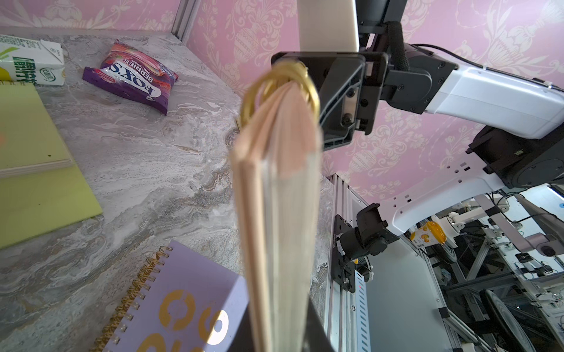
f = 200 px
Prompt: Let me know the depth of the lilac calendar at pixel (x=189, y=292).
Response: 226 millimetres.

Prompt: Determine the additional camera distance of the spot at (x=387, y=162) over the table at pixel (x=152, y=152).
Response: 363 millimetres.

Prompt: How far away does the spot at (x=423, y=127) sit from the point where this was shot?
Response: 632 millimetres.

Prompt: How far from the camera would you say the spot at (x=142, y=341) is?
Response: 182 millimetres.

